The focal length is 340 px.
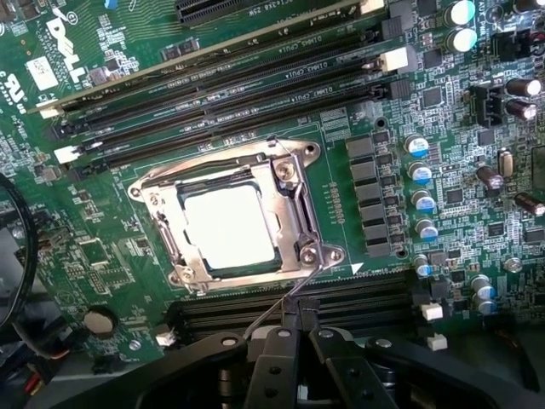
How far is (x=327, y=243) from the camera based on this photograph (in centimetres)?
17.1

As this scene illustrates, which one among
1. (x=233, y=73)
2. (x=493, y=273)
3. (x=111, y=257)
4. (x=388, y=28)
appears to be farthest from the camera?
(x=111, y=257)

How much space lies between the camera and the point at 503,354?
0.167 m

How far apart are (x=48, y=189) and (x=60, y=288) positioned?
7.2cm

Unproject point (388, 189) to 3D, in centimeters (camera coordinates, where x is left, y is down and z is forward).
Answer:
(-5.4, -0.9, 15.5)

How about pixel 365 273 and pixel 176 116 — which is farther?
pixel 365 273

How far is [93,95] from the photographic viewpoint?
0.141 m

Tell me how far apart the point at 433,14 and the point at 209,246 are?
5.52 inches

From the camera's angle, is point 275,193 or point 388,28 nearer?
point 388,28

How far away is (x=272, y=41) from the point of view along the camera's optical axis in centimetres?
13.4

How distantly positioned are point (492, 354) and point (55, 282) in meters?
0.258

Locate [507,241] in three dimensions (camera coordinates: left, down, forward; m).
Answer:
(-0.111, 0.016, 0.157)

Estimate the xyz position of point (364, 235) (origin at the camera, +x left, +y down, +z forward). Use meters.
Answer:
(-0.044, 0.013, 0.161)

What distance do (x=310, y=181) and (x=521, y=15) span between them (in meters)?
0.100

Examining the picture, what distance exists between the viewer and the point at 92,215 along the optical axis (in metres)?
0.188

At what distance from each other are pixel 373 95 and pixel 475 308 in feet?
0.412

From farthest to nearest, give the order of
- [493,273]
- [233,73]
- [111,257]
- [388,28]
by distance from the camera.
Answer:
1. [111,257]
2. [493,273]
3. [233,73]
4. [388,28]

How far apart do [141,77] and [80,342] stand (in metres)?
0.189

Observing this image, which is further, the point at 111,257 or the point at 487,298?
the point at 111,257

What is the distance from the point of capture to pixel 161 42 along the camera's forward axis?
144 mm

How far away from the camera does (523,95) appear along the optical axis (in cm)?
12.3

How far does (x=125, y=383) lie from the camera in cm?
7.7

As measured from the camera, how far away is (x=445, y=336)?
184mm
